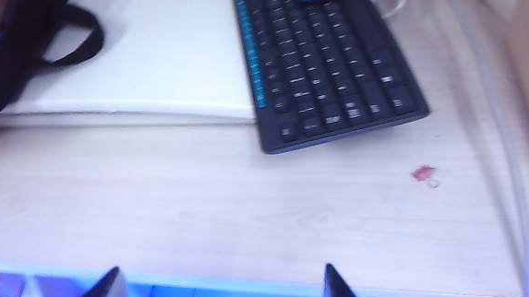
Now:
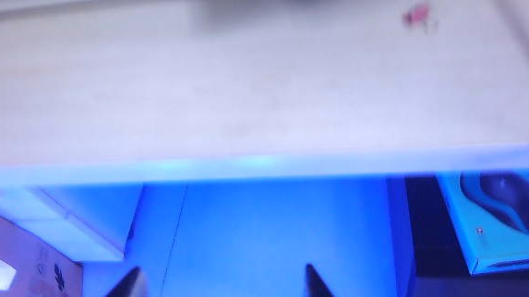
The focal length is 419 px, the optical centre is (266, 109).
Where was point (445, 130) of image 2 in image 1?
[438, 278]
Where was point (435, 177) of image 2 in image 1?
hidden
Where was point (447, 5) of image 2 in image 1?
[446, 167]
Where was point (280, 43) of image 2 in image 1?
[319, 183]
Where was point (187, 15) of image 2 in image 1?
[247, 145]
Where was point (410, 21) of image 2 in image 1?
[417, 178]
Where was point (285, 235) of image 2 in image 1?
hidden
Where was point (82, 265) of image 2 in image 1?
out of view
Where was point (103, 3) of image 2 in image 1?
[180, 125]
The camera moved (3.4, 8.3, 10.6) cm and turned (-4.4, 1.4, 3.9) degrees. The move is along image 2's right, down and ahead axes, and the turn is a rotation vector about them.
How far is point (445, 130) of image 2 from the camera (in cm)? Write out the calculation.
In image 1: (438, 278)
Lens distortion: small
Corrected for the turn = (438, 278) rotated by (4.4, -1.4, -3.9) degrees = (431, 229)
Parallax in y = 229 - 130 = 99 px
Pixels from centre = 229 - 109 = 120 px
Depth = (focal length · move down - pixels from centre · move ahead) / parallax = (419 · 8.3 - 120 · 10.6) / 99 = (3477.7 - 1272) / 99 = 2205.7 / 99 = 22.3 cm
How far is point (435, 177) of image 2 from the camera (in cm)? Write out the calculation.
In image 1: hidden, so can't triangulate
Depth ≈ 54.1 cm
